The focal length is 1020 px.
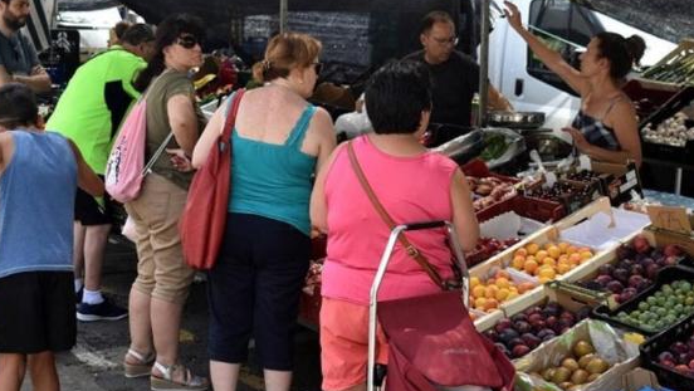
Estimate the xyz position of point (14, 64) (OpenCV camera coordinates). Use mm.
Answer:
(-2248, -884, 6864)

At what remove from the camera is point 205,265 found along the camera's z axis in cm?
420

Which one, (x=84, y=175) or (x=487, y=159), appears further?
(x=487, y=159)

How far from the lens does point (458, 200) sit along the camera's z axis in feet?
11.0

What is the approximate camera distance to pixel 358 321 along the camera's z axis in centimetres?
338

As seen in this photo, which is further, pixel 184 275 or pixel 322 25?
pixel 322 25

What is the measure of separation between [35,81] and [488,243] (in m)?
3.39

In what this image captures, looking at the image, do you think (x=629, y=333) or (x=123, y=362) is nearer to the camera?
(x=629, y=333)

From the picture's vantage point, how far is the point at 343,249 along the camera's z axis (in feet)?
11.2

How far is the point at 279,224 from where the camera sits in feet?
13.5

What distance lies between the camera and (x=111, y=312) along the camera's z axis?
253 inches

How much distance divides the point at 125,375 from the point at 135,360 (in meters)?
0.15

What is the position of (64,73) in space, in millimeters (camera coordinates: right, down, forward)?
(-3747, -1619, 13478)

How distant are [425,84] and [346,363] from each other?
98 centimetres

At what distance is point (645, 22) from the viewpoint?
7337mm

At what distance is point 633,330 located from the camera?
412 centimetres

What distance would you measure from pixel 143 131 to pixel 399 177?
2.08 metres

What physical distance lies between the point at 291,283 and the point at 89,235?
242 cm

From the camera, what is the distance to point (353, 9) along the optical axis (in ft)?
30.7

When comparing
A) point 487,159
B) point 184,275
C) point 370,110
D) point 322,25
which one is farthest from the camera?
point 322,25

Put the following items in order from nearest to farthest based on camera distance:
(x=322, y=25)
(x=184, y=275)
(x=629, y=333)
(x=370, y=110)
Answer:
1. (x=370, y=110)
2. (x=629, y=333)
3. (x=184, y=275)
4. (x=322, y=25)

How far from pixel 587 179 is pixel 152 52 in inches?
94.7

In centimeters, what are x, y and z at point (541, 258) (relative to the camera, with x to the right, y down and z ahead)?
(95, 31, 496)
